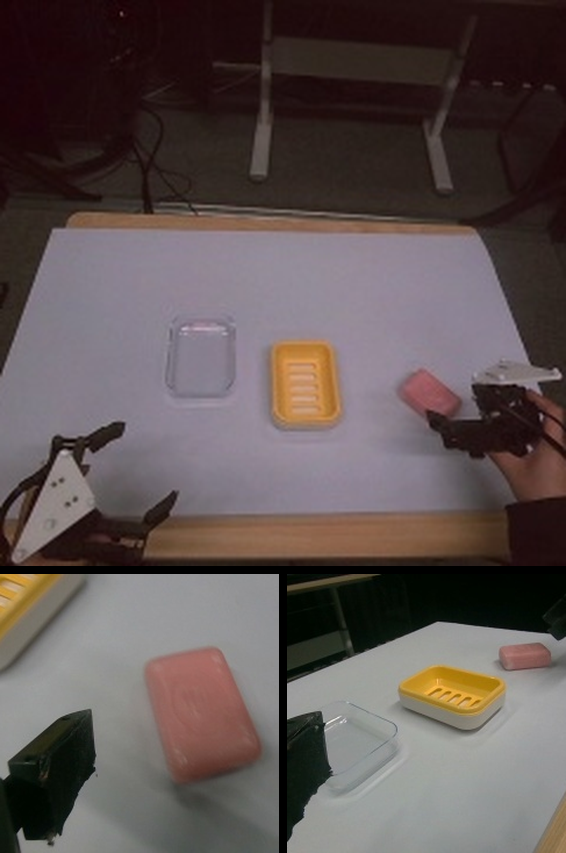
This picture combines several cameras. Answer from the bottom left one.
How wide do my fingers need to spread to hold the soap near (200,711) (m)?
0.052 m
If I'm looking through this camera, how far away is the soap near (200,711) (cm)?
14.3 cm
